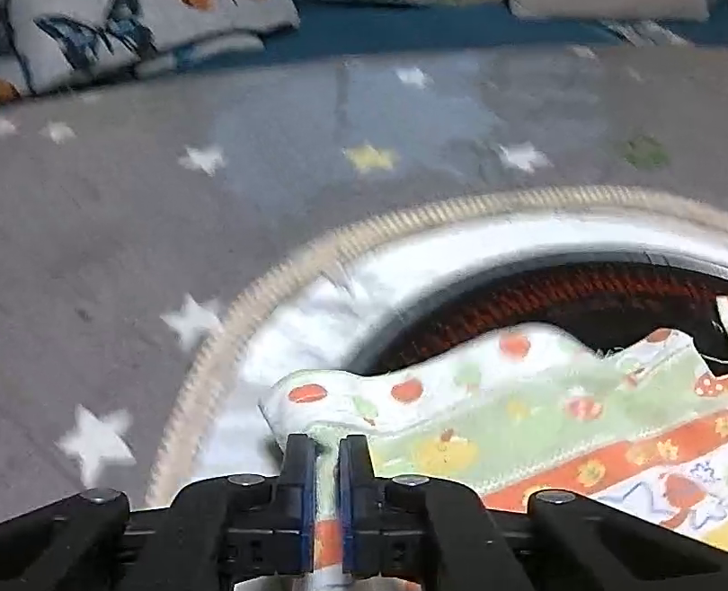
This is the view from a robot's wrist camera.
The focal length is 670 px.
Seen from the camera, the point at <355, 100> lies at a depth of 0.369 meters.
The distance from the camera to the point at <61, 388> is 0.207 meters.
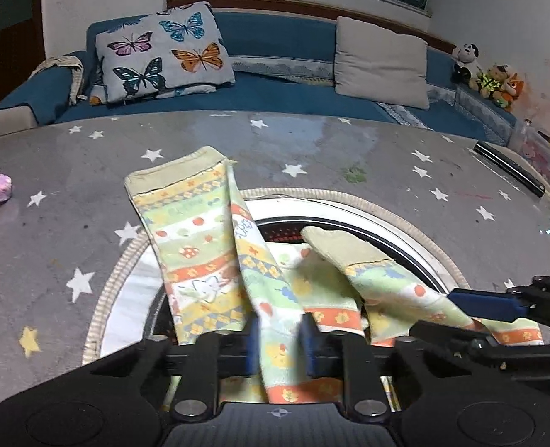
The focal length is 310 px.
Seen from the camera, the point at <438, 266> lies at a depth of 0.249 meters.
The distance from the camera to the point at <315, 61> is 1.543 meters.
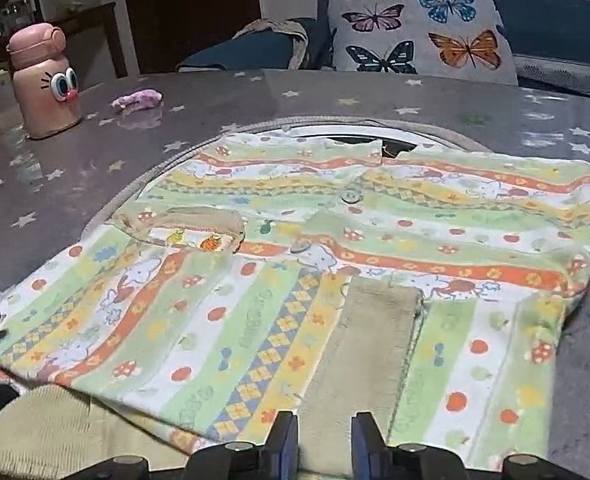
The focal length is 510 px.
Seen from the camera, the point at <308, 121> lies at a depth of 0.493 meters.
The distance from the camera to the point at <12, 440> is 0.161 meters.
